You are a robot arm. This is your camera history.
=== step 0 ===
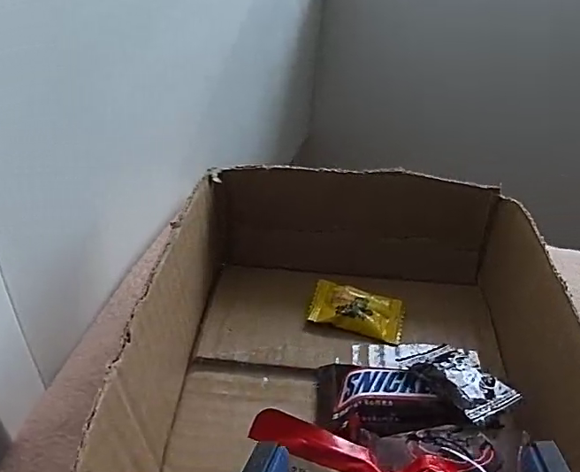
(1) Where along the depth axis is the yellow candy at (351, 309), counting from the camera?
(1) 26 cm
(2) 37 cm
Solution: 1
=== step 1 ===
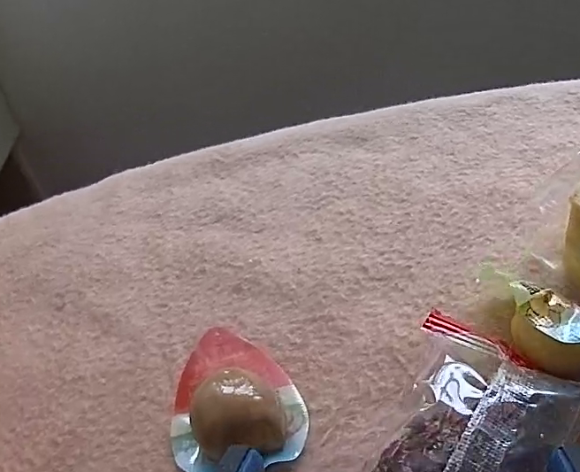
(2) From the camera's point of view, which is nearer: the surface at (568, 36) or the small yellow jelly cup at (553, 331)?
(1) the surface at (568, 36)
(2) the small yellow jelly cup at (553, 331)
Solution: 2
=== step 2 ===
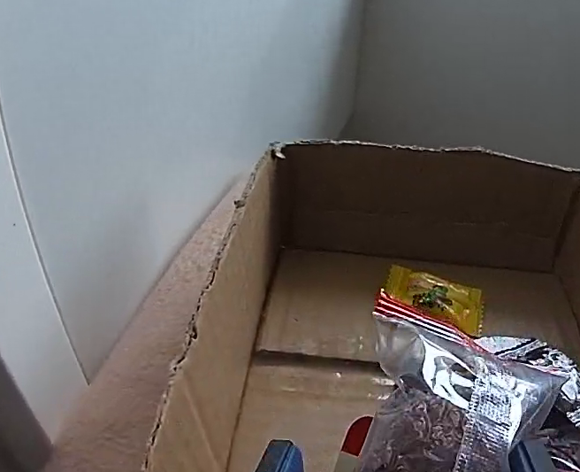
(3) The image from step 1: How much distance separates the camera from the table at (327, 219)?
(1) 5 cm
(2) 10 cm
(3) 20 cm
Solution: 3
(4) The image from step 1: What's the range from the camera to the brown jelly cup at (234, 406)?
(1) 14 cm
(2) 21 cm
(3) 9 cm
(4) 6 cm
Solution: 1
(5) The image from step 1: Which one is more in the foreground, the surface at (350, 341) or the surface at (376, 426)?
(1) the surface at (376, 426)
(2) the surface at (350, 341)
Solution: 1
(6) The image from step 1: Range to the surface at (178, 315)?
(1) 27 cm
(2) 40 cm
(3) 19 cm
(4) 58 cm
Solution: 3
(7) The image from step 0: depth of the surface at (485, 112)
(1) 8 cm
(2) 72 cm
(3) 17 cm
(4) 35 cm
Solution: 2
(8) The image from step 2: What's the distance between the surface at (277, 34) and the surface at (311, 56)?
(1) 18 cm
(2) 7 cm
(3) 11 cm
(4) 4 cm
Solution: 3
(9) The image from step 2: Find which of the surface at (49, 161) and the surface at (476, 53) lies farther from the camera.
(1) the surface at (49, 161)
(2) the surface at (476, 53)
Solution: 2
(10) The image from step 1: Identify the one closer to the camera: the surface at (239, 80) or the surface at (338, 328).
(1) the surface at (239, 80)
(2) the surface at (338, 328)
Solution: 2
